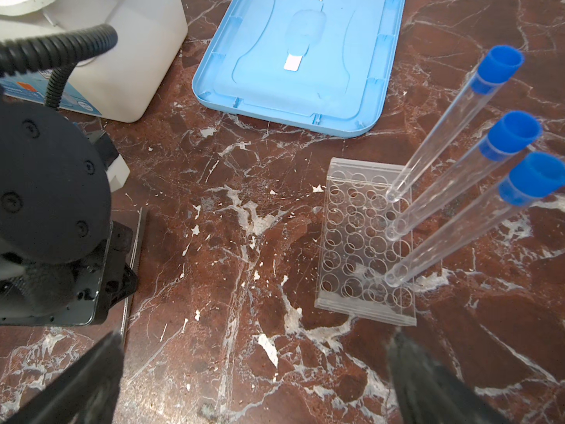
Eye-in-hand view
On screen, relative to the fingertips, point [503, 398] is lower.
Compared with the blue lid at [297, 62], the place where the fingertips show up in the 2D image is lower.
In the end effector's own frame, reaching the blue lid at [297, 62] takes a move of 6.7 centimeters to the right, 7.3 centimeters up and 33.8 centimeters forward.
